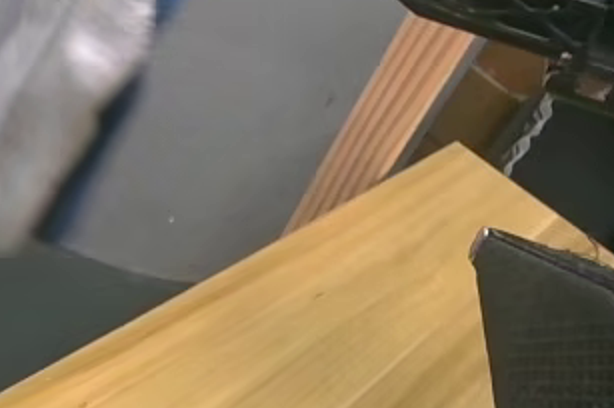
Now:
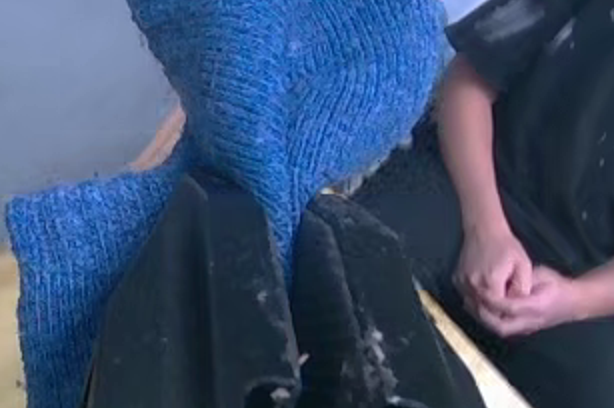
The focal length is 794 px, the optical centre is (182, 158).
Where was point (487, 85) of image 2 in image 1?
out of view
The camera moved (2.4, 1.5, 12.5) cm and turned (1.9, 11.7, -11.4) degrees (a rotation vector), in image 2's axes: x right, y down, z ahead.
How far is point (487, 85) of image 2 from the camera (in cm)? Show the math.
In image 1: out of view, so can't triangulate
Estimated depth ≈ 94.3 cm
